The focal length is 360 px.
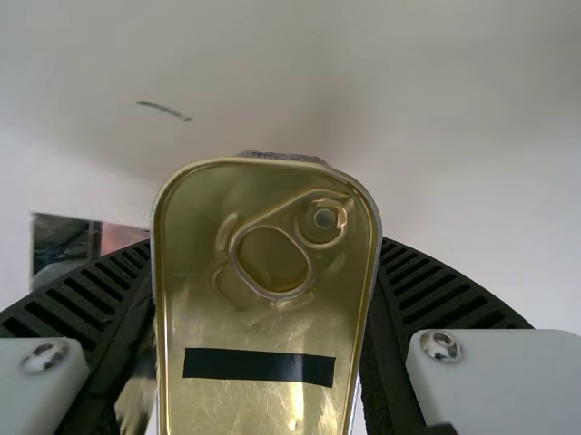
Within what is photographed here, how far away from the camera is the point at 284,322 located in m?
0.093

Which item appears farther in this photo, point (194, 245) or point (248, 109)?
point (248, 109)

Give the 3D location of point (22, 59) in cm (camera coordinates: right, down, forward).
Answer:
(-10.5, -6.0, 13.7)

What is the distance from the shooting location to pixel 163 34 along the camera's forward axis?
0.459 ft

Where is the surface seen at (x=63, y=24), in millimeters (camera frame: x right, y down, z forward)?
(-88, -73, 135)

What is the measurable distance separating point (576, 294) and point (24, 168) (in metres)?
0.288

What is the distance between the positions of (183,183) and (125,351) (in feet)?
0.130

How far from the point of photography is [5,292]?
16.3 centimetres

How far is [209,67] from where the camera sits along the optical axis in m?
0.145

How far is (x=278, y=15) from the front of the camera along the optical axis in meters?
0.143

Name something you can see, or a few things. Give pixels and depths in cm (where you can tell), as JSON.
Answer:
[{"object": "gold tin", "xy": [309, 327], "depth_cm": 9.3}, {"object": "pull ring", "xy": [290, 292]}]

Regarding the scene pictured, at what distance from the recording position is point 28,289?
16.4cm

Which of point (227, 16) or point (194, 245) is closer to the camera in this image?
point (194, 245)

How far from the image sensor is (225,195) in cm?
8.7

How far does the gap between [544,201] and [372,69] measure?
0.373 feet

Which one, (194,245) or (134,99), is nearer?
(194,245)

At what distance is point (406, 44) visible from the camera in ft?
0.495

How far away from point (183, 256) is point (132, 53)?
98mm
